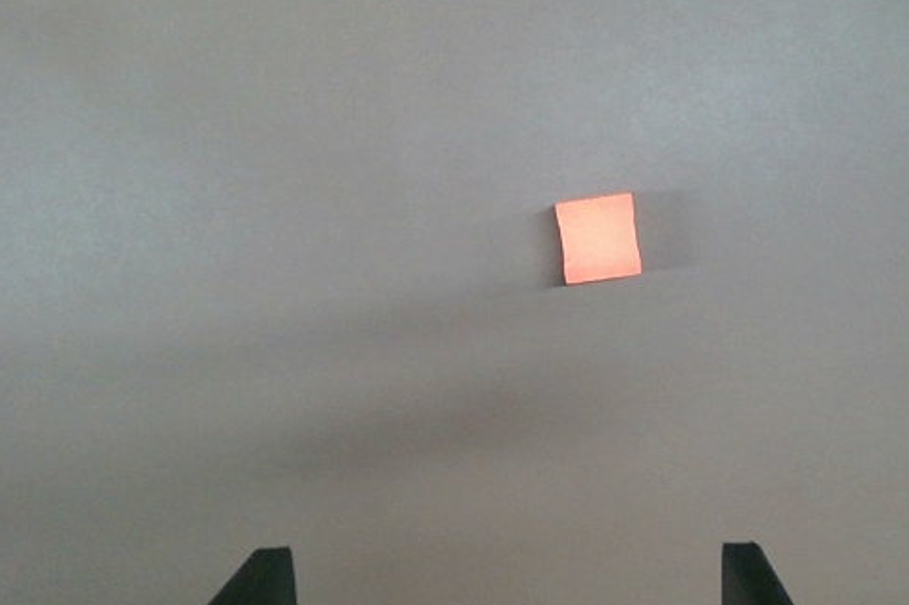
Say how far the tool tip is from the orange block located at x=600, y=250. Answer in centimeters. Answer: 42 cm
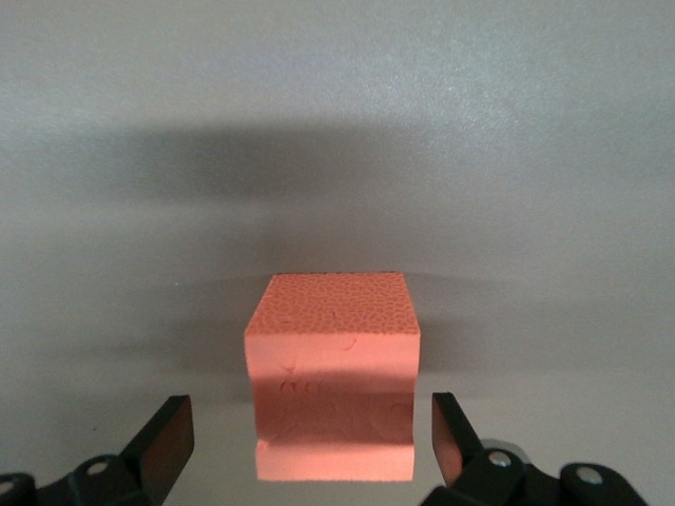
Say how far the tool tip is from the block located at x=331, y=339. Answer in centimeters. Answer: 4 cm
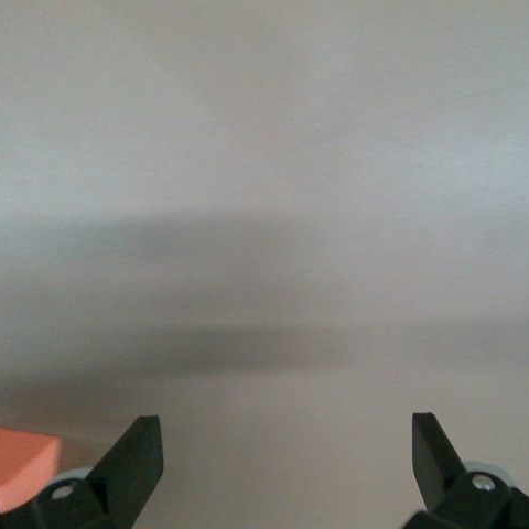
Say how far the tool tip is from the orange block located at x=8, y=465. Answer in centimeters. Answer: 25 cm
